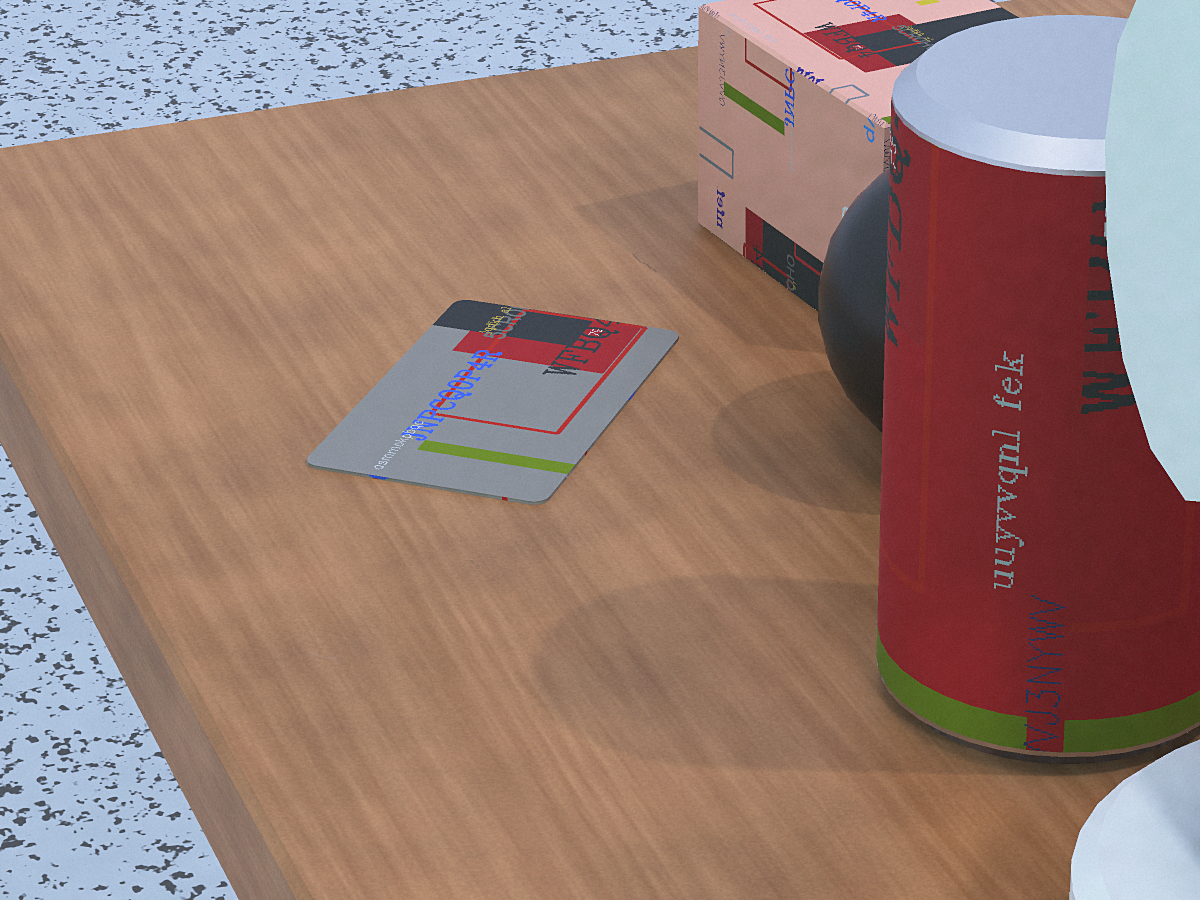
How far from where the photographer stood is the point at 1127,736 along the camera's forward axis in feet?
2.287

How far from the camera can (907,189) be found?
2.199 feet

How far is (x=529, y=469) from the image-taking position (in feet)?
2.644

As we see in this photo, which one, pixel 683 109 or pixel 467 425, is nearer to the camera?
pixel 467 425

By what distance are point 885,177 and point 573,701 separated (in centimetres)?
13.7

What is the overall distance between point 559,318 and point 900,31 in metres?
0.101

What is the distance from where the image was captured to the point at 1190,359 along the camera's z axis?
55.3 centimetres

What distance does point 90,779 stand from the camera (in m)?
2.338

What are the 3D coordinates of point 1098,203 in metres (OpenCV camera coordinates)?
(0.083, -0.041, 0.648)

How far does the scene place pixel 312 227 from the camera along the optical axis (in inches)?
36.18

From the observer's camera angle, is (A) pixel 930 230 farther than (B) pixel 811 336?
No

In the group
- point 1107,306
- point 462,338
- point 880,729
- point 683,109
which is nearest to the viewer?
point 1107,306

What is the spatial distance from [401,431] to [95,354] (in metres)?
0.080

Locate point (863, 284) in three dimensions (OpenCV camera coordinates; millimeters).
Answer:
(53, -33, 778)

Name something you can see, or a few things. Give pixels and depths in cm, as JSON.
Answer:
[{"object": "can", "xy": [1022, 419], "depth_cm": 66.9}]

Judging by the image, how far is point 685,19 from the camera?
11.352 feet

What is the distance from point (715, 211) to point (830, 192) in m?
0.058

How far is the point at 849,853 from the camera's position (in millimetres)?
678
